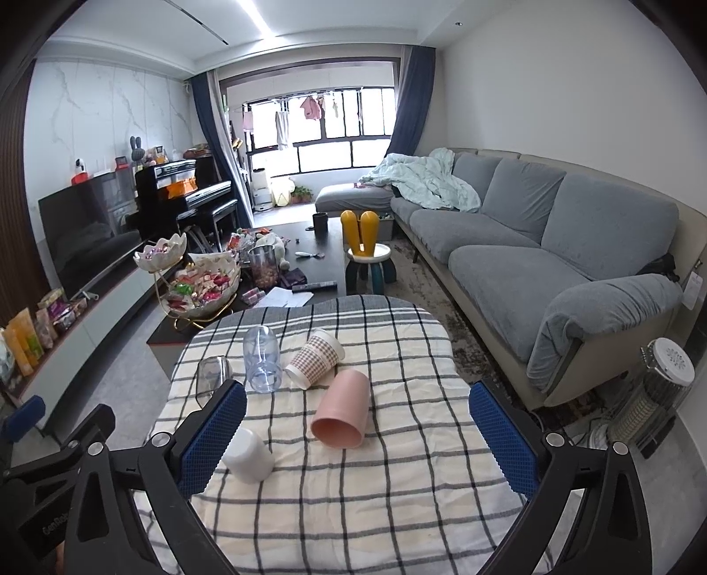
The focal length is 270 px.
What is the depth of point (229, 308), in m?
0.834
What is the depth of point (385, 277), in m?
1.753
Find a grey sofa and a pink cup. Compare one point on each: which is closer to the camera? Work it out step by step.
Grey sofa: at (530, 248), depth ≈ 119.9 cm
Pink cup: at (341, 409), depth ≈ 33.5 cm
Compare the depths: 33.5 < 119.9
Closer: pink cup
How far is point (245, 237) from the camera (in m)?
1.266
